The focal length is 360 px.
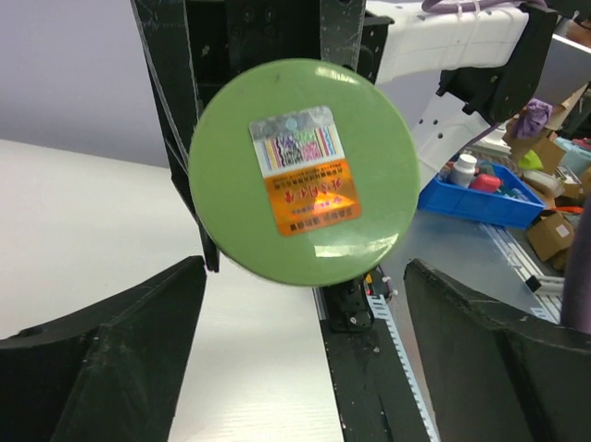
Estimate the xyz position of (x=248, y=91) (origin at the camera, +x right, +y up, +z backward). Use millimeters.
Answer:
(-10, 27, -74)

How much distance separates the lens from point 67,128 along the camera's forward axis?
2.264 ft

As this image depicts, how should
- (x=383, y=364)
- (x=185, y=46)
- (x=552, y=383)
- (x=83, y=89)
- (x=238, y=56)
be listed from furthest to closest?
(x=83, y=89)
(x=383, y=364)
(x=238, y=56)
(x=185, y=46)
(x=552, y=383)

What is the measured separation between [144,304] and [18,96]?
75.2 cm

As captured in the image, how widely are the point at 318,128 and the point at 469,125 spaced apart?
0.414m

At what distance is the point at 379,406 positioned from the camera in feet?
1.527

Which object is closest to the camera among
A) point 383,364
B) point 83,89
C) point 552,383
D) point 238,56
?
point 552,383

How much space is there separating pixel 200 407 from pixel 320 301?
239mm

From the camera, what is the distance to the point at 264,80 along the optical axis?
7.5 cm

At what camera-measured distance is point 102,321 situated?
0.083 m

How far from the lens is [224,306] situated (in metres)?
0.515

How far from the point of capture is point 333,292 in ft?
1.897

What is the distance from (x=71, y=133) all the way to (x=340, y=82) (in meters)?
0.775

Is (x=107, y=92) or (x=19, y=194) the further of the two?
(x=107, y=92)

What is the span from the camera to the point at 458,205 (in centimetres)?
87.0

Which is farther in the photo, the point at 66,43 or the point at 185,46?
the point at 66,43

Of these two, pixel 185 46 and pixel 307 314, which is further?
pixel 307 314

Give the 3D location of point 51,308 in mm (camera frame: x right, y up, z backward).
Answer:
(-296, -106, -438)

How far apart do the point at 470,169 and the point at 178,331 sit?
0.844 m

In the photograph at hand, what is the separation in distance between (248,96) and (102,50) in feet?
2.238

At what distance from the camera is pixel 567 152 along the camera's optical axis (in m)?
3.193

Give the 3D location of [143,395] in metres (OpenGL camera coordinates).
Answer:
(-0.040, -0.046, -0.096)

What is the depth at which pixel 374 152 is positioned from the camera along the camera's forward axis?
7.6 cm
